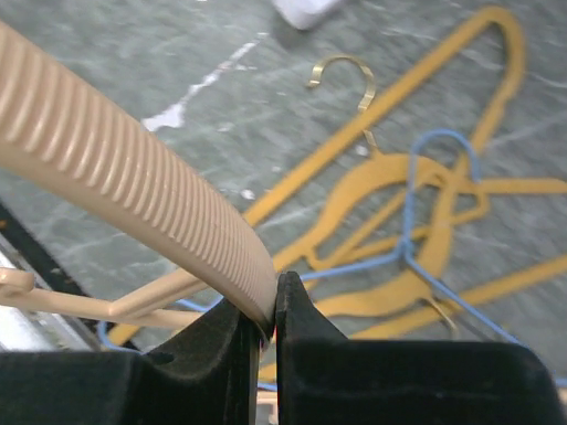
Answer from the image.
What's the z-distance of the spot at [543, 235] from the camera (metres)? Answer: 0.353 metres
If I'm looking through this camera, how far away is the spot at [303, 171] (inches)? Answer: 12.9 inches
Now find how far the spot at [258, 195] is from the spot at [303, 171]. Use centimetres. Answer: 3.9 centimetres
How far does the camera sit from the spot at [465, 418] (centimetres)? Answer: 3.0 centimetres
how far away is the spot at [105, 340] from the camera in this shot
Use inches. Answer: 11.8 inches
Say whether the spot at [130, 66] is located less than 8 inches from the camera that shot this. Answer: no
